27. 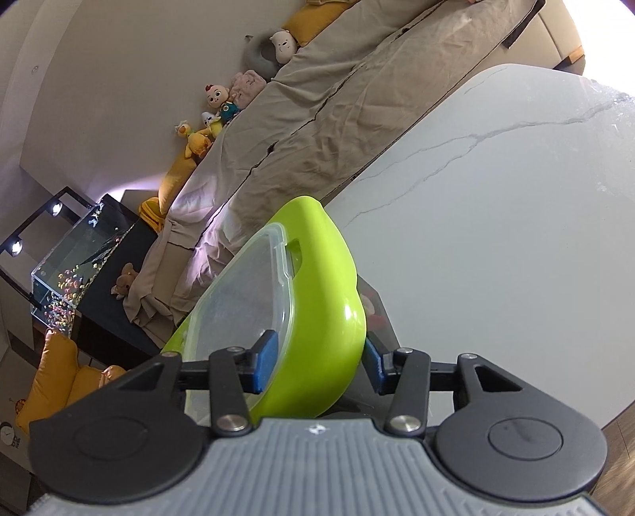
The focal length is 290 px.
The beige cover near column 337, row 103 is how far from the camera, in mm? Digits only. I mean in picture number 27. 969
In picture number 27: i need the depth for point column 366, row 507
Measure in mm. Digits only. 36
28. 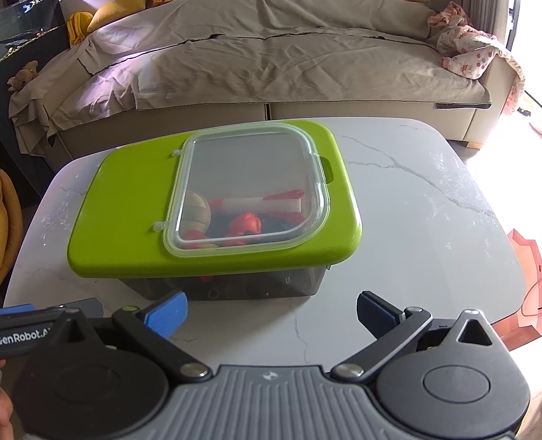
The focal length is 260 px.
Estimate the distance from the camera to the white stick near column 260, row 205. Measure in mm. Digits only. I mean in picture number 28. 279
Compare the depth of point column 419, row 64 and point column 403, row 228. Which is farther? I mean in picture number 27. point column 419, row 64
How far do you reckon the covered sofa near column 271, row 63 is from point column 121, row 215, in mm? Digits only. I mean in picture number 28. 852
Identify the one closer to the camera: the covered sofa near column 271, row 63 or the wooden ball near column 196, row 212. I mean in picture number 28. wooden ball
